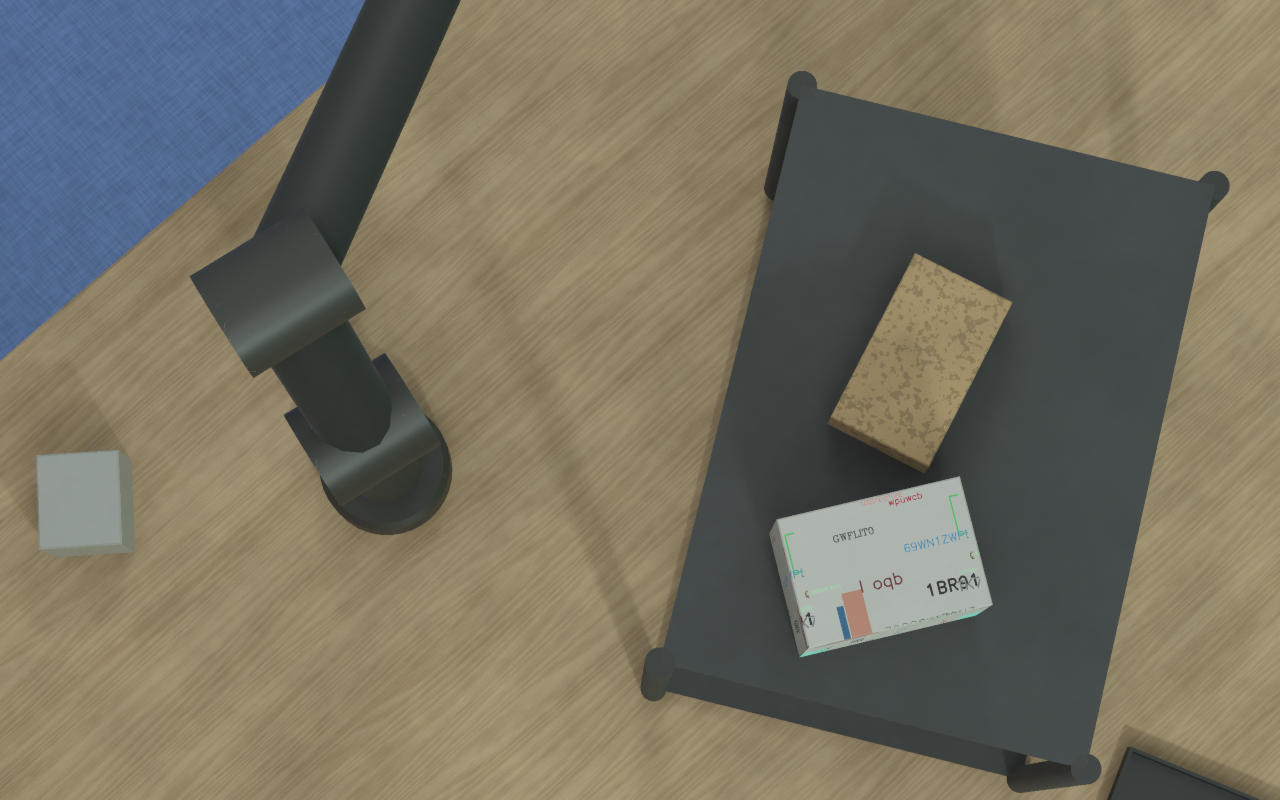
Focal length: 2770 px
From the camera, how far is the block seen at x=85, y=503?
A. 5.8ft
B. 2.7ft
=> A
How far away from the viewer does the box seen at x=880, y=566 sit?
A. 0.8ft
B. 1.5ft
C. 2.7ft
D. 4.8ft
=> D
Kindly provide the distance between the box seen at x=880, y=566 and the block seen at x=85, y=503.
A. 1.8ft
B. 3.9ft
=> A
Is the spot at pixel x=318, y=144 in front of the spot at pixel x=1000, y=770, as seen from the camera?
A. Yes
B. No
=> A
